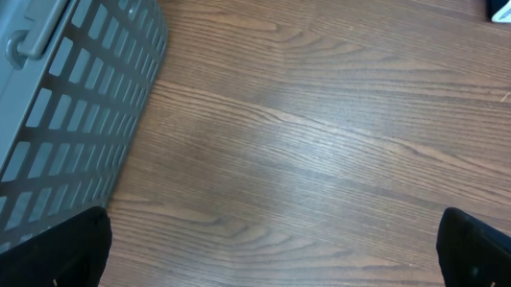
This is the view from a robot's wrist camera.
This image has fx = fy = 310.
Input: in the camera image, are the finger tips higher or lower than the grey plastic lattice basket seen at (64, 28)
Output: The finger tips are lower in the camera image.
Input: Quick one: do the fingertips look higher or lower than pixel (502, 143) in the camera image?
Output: In the camera image, the fingertips appear lower than pixel (502, 143).
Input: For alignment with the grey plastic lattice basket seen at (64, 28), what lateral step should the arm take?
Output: About 0.126 metres to the left, I think.
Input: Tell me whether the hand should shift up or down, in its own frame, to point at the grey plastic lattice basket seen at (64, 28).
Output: It's up.
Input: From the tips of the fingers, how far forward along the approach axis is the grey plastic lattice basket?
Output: About 0.123 metres, forward only.
